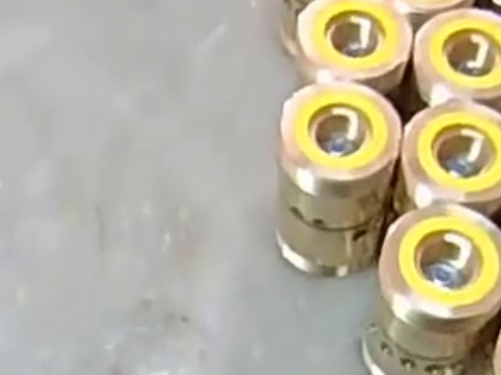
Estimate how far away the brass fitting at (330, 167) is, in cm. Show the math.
Edge pixels: (345, 82), (324, 276)
Physical span ≈ 7.0 cm
Span in pixels = √((345 − 324)² + (276 − 82)²) = 195 px
Focal length ≈ 1000 px
Depth = focal length × physical span ÷ span in pixels = 1000 × 7.0 ÷ 195 = 35.9 cm
